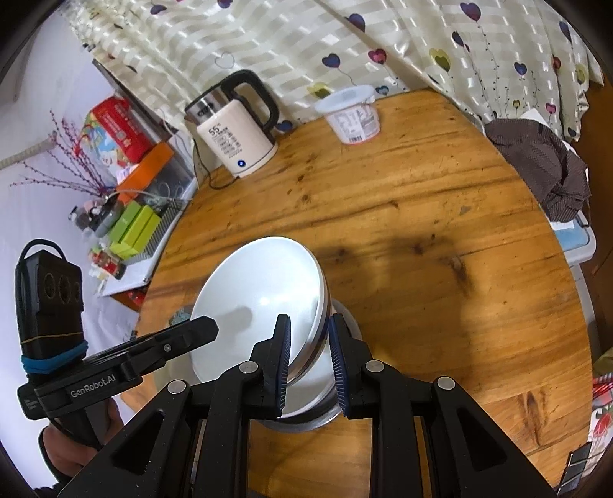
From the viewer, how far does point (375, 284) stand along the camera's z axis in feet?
0.763

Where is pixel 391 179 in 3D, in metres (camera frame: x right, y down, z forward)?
(0.120, -0.114, 0.303)

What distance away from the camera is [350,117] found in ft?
1.130

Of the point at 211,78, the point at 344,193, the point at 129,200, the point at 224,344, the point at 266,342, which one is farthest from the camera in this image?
the point at 129,200

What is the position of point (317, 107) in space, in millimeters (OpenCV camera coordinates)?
(21, -283, 369)

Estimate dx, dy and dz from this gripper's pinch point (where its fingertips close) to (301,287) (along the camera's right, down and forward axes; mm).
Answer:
(-4, -19, 26)

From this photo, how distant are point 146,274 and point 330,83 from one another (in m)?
0.750

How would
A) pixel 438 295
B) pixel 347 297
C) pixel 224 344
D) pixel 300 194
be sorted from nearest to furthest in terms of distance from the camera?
pixel 224 344 < pixel 438 295 < pixel 347 297 < pixel 300 194

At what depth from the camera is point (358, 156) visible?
37.2cm

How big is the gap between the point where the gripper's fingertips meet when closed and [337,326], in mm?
27

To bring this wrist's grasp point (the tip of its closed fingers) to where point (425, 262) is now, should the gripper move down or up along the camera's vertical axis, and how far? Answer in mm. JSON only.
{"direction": "up", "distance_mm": 34}

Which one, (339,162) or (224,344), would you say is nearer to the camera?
(224,344)

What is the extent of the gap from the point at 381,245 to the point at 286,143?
1.428ft

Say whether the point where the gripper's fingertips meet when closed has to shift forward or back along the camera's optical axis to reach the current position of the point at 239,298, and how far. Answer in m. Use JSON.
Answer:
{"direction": "forward", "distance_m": 0.051}

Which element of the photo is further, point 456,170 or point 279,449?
point 456,170

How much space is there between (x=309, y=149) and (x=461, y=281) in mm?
409

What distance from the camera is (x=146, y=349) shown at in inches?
4.38

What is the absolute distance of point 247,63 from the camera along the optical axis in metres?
0.429

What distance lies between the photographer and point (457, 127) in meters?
0.298

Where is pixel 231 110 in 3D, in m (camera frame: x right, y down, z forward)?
(-0.165, -0.335, 0.432)

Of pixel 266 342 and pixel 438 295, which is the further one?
pixel 438 295

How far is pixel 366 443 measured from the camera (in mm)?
149

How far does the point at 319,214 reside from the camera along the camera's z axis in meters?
0.333

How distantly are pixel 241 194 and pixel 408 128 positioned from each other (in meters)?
0.376

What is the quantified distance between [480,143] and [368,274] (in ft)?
0.925

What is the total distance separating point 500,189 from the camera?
205 mm

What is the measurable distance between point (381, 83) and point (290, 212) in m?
0.484
